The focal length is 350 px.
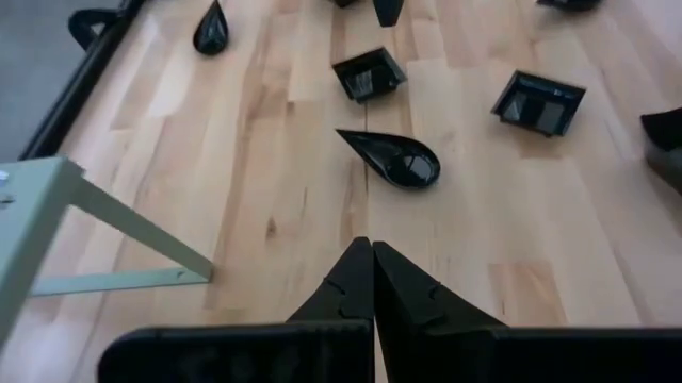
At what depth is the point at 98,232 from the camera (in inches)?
12.82

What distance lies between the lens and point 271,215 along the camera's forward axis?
0.999 ft

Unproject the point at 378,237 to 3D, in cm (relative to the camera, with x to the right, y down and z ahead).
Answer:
(2.8, 3.4, 27.7)

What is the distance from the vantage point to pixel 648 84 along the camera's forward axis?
311 mm

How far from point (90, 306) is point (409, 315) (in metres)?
0.32

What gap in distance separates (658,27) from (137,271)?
1.804 ft

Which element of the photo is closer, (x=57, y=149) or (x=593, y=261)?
(x=593, y=261)

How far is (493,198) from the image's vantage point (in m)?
0.28

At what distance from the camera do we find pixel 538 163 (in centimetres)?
28.7

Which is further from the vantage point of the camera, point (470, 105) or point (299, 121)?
point (299, 121)

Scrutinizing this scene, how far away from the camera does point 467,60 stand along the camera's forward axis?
1.197 feet

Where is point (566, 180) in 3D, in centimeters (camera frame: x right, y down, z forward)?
(17.9, -1.2, 27.5)

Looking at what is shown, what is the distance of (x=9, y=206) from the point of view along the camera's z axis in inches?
5.81

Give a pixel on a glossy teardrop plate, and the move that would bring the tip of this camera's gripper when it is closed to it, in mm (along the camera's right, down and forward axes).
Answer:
[393, 160], offset (33, -49, 188)

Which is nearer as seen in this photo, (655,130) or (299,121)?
(655,130)

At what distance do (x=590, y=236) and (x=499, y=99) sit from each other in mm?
138

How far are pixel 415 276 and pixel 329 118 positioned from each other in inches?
11.51

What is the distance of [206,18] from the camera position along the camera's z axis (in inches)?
18.01
